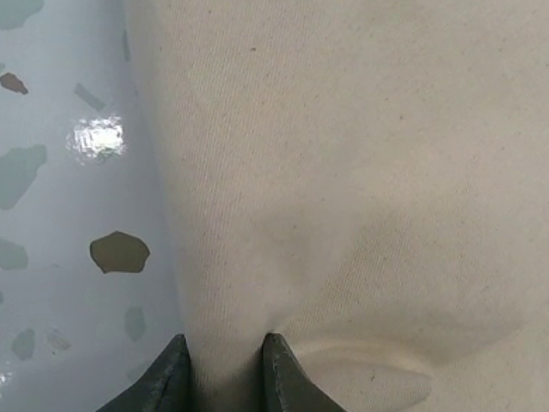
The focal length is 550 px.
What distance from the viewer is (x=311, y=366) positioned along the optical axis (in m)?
0.157

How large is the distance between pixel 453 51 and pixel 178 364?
0.433ft

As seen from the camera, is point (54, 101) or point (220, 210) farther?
point (54, 101)

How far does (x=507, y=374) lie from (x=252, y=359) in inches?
3.49

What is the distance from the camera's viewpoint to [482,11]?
0.608 feet

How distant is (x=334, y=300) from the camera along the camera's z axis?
156 mm

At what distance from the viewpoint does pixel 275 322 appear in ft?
0.482

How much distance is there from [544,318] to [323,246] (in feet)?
0.269

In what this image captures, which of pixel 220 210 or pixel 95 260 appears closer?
pixel 220 210

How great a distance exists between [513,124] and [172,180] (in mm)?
112

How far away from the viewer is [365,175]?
0.546 ft

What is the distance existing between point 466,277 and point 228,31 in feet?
0.332

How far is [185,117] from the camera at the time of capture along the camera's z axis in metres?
0.155

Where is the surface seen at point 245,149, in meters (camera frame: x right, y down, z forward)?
(-0.008, -0.015, 0.155)

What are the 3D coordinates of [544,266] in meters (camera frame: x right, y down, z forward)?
(0.087, 0.020, 0.177)

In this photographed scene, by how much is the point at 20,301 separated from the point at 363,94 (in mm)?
125

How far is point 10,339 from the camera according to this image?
0.550 ft

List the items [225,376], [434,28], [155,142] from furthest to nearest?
[434,28], [155,142], [225,376]

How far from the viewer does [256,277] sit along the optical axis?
146 millimetres

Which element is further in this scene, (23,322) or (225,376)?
(23,322)

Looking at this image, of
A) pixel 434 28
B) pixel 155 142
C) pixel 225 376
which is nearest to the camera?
pixel 225 376

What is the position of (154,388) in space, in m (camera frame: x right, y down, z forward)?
(-0.023, 0.034, 0.100)

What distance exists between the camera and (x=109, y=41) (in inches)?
7.14
